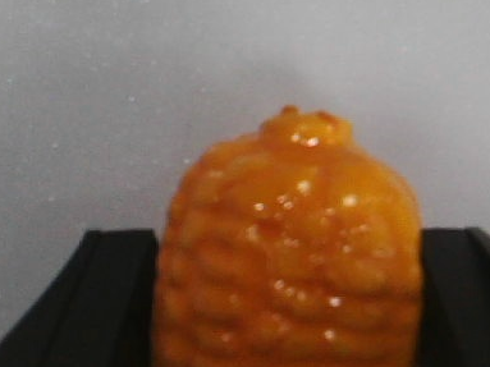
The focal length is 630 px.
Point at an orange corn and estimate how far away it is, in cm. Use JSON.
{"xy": [289, 292], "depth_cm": 8.7}
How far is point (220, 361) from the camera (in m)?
0.088
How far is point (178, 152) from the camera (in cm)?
13.2
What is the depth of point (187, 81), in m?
0.133
